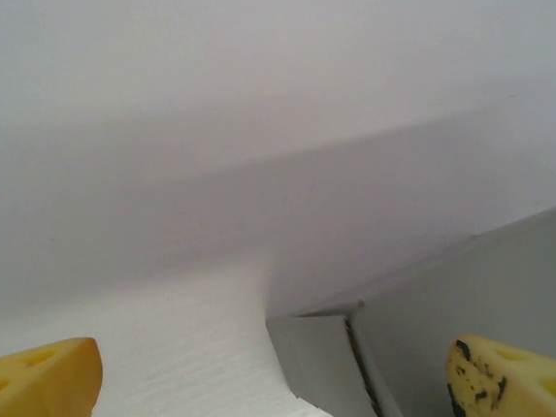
Q: Depth of the spot at <379, 16> minus depth of the spot at <188, 95>? Use centimetres.
A: about 4.7 centimetres
Q: How far from the camera would you say the spot at <532, 378> is? Use centimetres.
A: about 7.1 centimetres
Q: How much distance separates the camera from the spot at <278, 135>? Use centimetres.
A: about 21.9 centimetres
Q: At what distance from the camera does the spot at <212, 86> appear? Use centimetres.
A: about 21.3 centimetres
Q: distance the spot at <379, 16> and the spot at <532, 378>
Use centimetres.
A: about 24.4 centimetres
Q: The spot at <297, 220> — depth? Use centimetres.
A: about 21.4 centimetres
Q: How far do you reckon the spot at <297, 220> is from the spot at <59, 191>? Use centimetres.
A: about 12.2 centimetres
